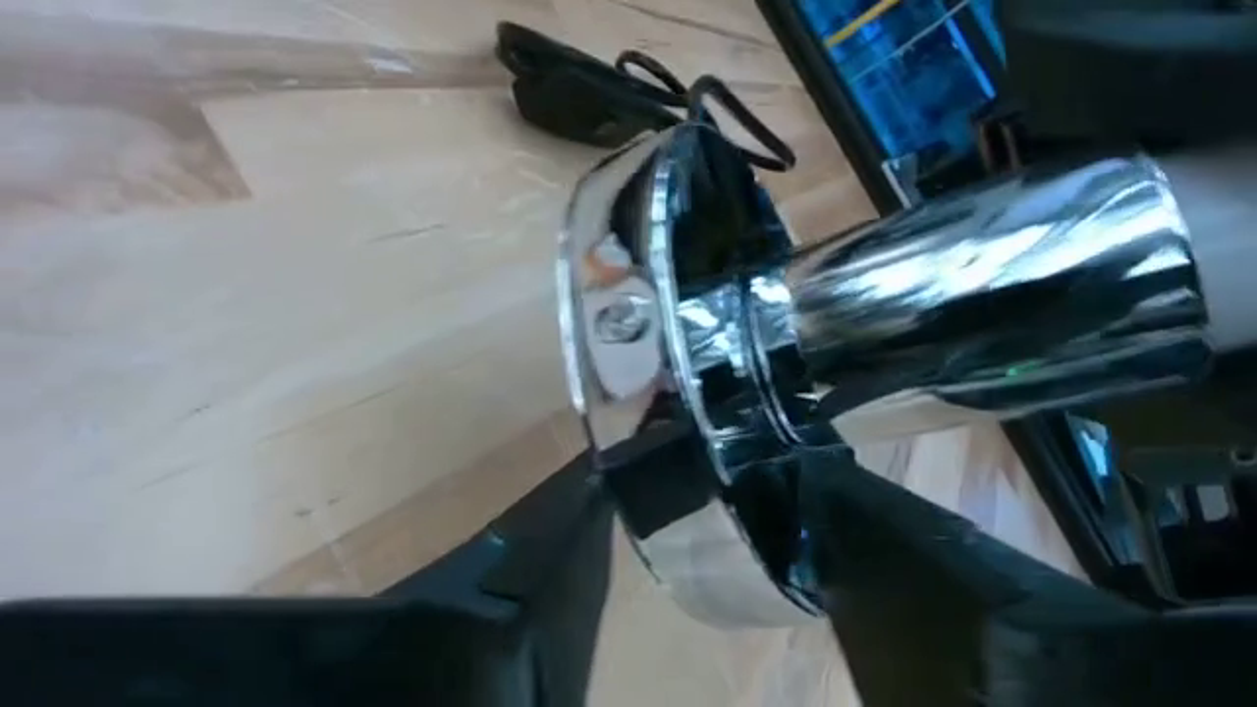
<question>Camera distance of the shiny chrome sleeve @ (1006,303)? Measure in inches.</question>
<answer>About 3.1 inches.</answer>
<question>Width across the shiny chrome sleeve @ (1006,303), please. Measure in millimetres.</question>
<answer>About 30 millimetres.</answer>
